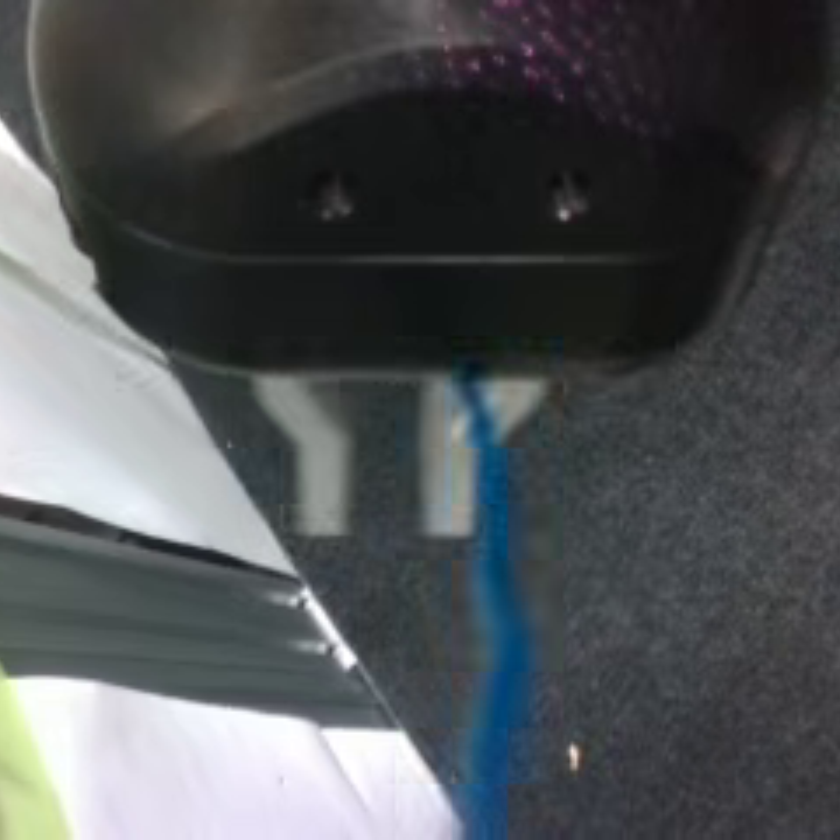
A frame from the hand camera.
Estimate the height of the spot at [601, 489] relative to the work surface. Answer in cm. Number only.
15.1
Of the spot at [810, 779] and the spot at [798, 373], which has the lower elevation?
spot at [810, 779]
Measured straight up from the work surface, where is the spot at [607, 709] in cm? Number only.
8.6
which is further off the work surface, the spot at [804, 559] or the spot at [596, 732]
spot at [804, 559]
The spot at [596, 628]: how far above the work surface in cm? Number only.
10.6
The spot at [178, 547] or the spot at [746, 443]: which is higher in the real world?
spot at [746, 443]
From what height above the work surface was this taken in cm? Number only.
16.8
